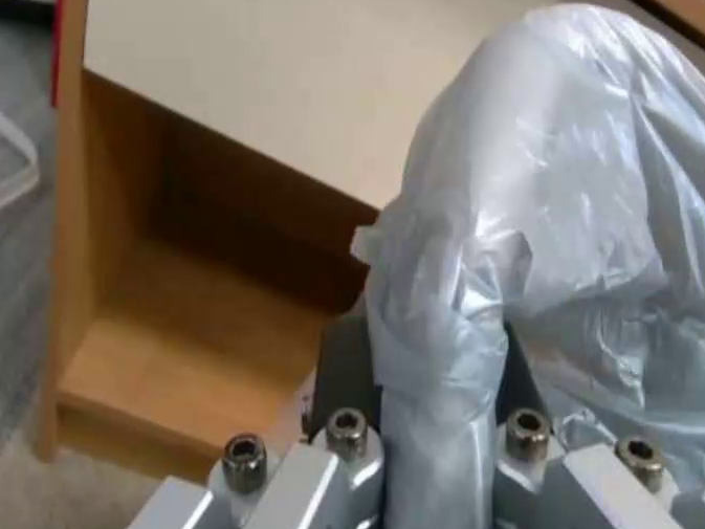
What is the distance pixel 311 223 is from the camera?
27.00 inches

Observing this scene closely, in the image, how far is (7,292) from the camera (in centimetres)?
52.4

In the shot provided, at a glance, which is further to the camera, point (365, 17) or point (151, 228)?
point (151, 228)

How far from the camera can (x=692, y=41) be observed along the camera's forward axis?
0.292 metres

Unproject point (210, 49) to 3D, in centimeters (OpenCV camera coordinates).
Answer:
(-8.2, -9.2, 30.0)

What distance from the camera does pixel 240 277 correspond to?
590 mm

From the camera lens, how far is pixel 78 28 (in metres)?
0.296

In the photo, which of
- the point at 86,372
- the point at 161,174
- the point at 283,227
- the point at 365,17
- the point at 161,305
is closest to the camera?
the point at 365,17

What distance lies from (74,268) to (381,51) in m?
0.252

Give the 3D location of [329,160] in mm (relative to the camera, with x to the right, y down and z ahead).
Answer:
(-14, -48, 325)

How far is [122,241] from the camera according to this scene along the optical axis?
0.488 meters

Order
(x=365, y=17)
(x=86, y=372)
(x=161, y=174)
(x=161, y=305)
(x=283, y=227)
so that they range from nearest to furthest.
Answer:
(x=365, y=17)
(x=86, y=372)
(x=161, y=305)
(x=161, y=174)
(x=283, y=227)

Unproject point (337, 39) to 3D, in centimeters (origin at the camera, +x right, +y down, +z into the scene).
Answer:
(-0.8, -9.6, 29.7)

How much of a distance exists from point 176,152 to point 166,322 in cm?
20.3

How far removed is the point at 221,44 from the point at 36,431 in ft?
1.049

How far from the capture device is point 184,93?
0.310 meters

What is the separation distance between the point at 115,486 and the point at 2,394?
121 millimetres

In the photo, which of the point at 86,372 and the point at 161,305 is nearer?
the point at 86,372

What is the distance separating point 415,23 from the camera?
292 millimetres

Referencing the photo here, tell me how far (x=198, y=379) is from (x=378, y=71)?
27.9 cm

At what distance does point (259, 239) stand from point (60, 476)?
307mm

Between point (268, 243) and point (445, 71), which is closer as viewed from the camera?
point (445, 71)

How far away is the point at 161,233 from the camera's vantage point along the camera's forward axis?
1.909 feet
